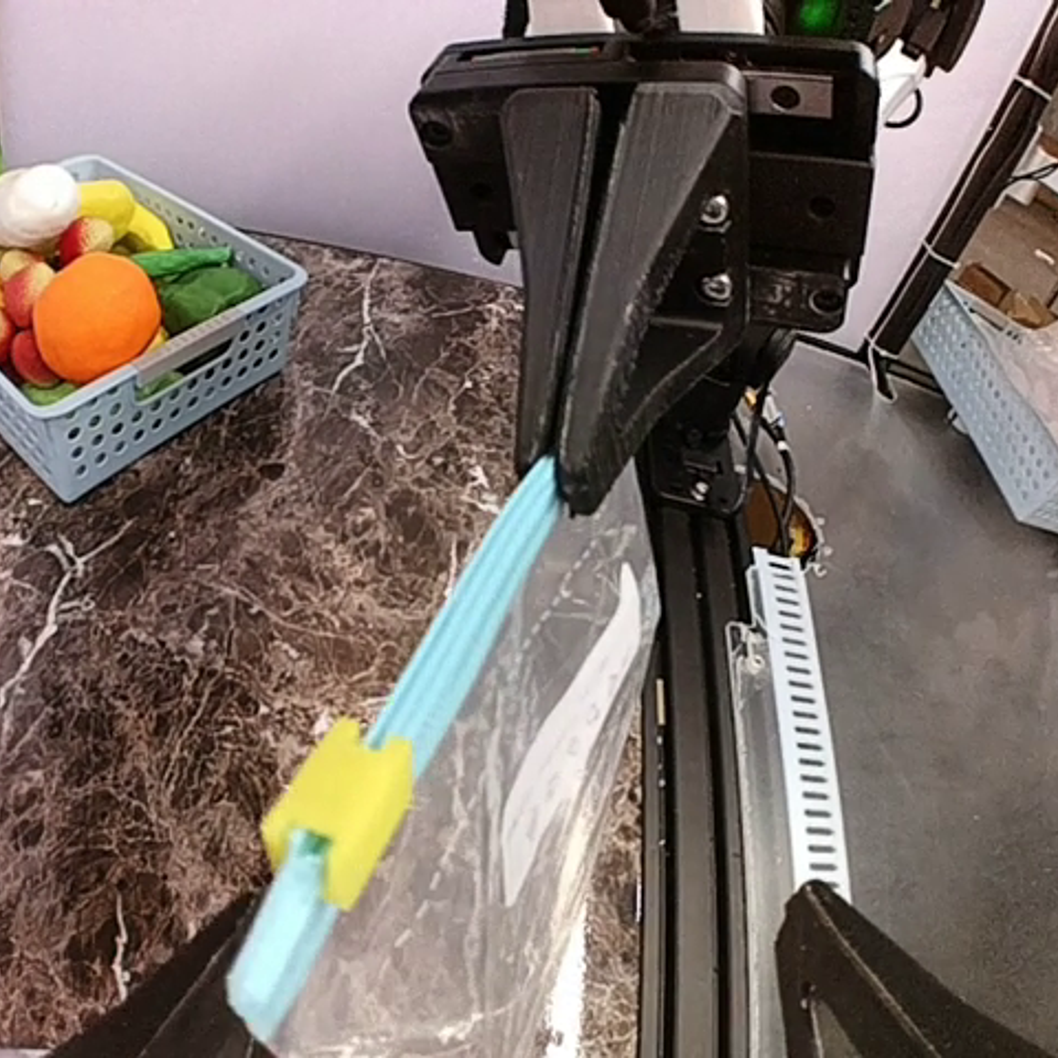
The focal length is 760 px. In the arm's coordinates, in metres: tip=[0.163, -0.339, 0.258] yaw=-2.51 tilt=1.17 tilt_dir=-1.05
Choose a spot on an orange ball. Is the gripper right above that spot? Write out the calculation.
Orange ball: pixel (98, 318)
Going straight down, the gripper lands at: (386, 1039)
Error right in the picture ~ -0.198 m
Error up in the picture ~ 0.296 m
Picture right, in the arm's axes = (cos(yaw), sin(yaw)) = (cos(-2.51), sin(-2.51)) = (-0.807, -0.590)
Picture up, in the arm's axes = (-sin(yaw), cos(yaw)) = (0.590, -0.807)
Move = error right * picture right + error up * picture up = -0.198 * (-0.807, -0.590) + 0.296 * (0.590, -0.807) = (0.334, -0.122) m
New position = tip + move = (0.163, -0.339) + (0.334, -0.122) = (0.497, -0.461) m
Length of the move = sqrt(0.334**2 + (-0.122)**2) = 0.356 m
Lined up (within 0.02 m)? 0.356 >= 0.02, so no
